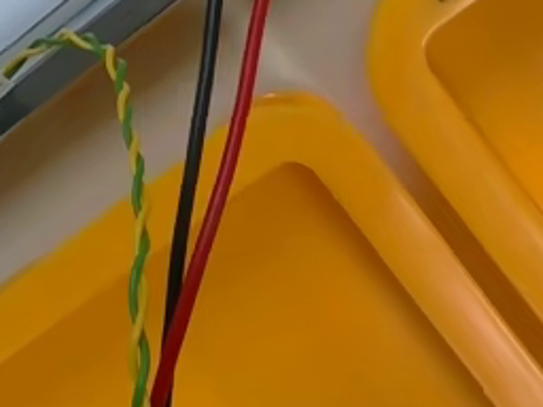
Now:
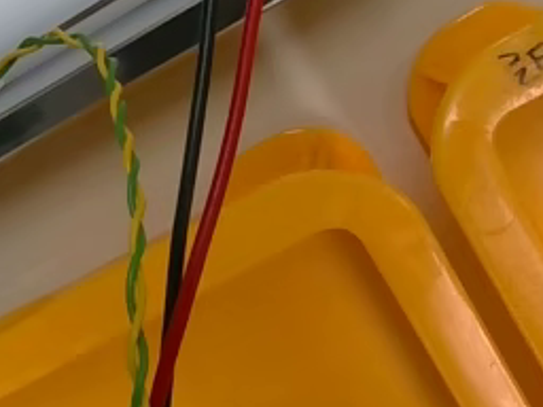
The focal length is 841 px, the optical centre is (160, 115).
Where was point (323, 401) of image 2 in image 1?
[330, 363]
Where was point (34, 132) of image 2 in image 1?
[15, 119]
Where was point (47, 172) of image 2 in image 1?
[40, 165]
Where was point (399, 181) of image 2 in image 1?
[374, 135]
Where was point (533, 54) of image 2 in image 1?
out of view
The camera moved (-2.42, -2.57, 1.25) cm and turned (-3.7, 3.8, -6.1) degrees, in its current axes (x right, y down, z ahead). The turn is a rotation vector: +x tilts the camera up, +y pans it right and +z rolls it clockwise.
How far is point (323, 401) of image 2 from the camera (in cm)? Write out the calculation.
Match in image 1: (330, 363)
Lens distortion: small
With the camera's turn undone = (330, 363) rotated by (3.7, -3.8, 6.1) degrees = (247, 316)
Disparity in y = 316 - 401 = -85 px
Pixels from centre = 316 - 115 = 201 px
Depth = (focal length * move down - pixels from centre * move ahead) / disparity = (841 * (-2.57) - 201 * 1.25) / (-85) = (-2161.37 - 251.25) / (-85) = -2412.62 / (-85) = 28.4 cm
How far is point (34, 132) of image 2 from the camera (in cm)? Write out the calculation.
Match in image 1: (15, 119)
Lens distortion: small
With the camera's turn undone = (15, 119) rotated by (3.7, -3.8, 6.1) degrees = (-40, 46)
Disparity in y = 46 - 132 = -86 px
Pixels from centre = 46 - 115 = -69 px
Depth = (focal length * move down - pixels from centre * move ahead) / disparity = (841 * (-2.57) - (-69) * 1.25) / (-86) = (-2161.37 - (-86.25)) / (-86) = -2075.12 / (-86) = 24.1 cm
